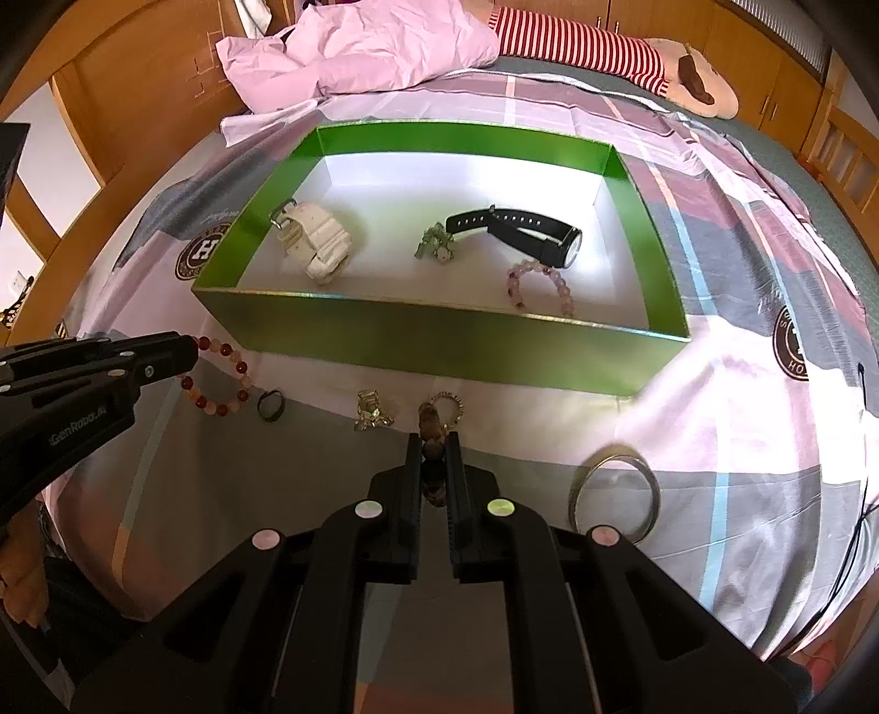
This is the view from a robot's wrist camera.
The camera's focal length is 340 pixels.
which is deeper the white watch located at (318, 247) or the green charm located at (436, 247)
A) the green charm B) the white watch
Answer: A) the green charm
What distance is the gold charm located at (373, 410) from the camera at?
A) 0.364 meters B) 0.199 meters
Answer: B) 0.199 meters
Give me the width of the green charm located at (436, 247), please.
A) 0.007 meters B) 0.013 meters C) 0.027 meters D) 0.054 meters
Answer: C) 0.027 meters
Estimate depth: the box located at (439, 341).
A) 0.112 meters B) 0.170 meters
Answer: B) 0.170 meters
